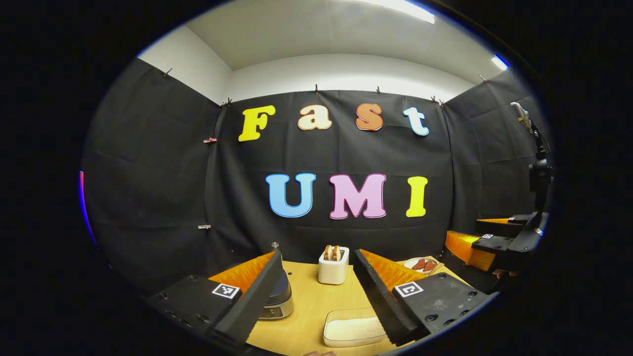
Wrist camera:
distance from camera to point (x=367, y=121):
967 mm.
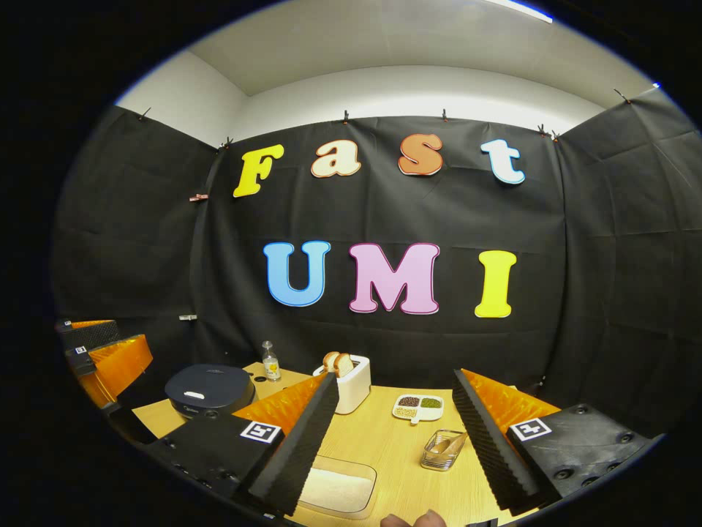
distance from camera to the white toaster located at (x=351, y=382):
616 mm.
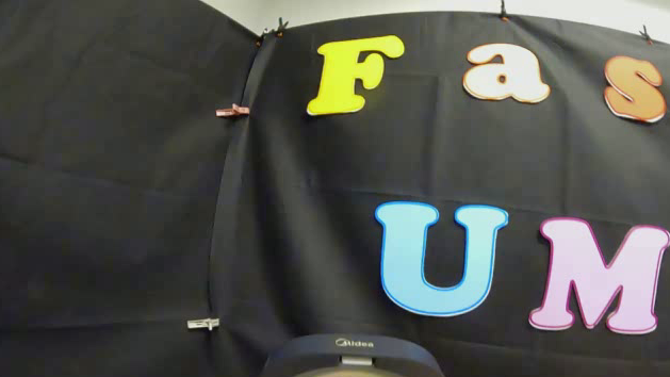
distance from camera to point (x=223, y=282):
973 mm.
